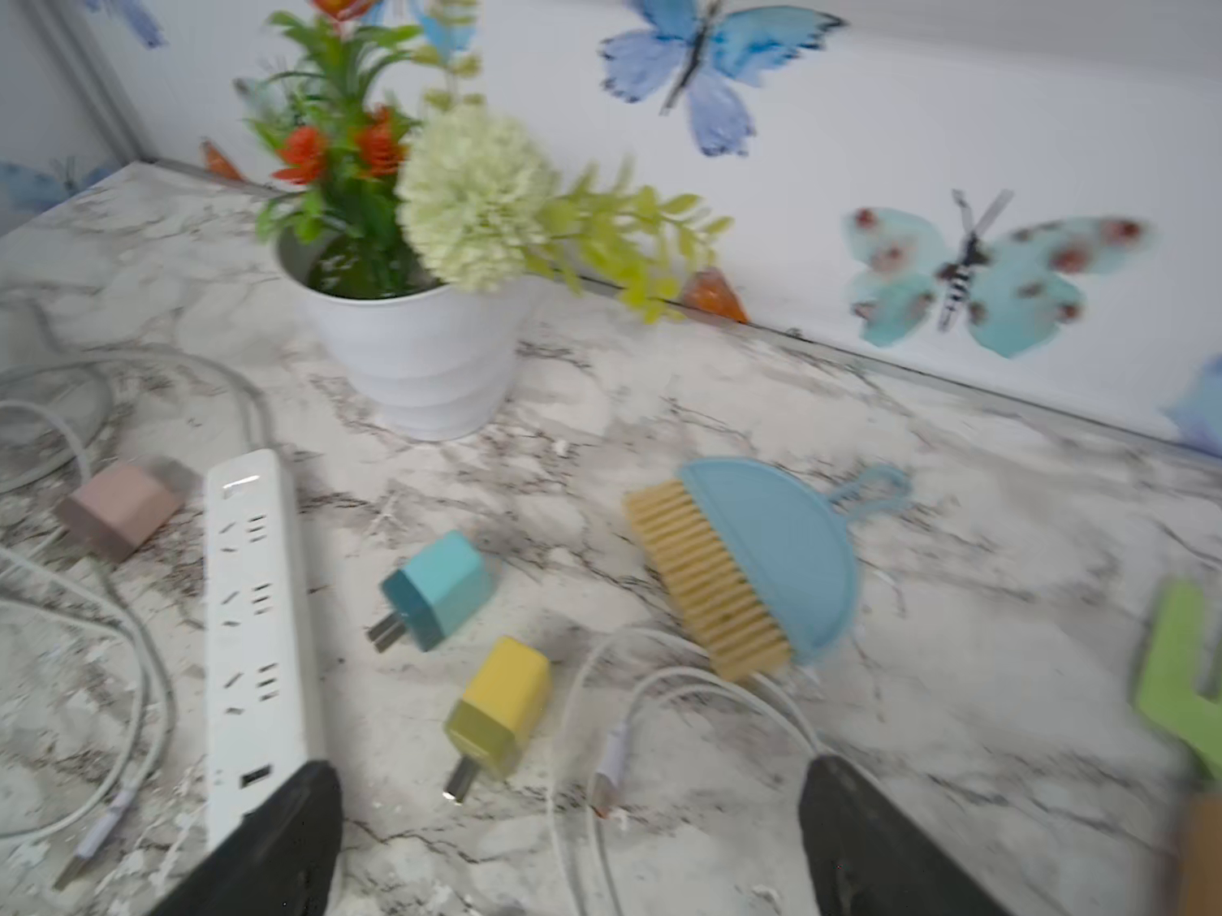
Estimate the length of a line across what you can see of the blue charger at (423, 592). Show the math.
Actual span ≈ 4.4 cm
Opposite edges: (401, 566), (456, 632)
Span in the image = √((456 − 401)² + (632 − 566)²) = 86 px
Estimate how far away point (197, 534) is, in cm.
32.3
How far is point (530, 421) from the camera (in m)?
0.364
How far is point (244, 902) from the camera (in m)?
0.070
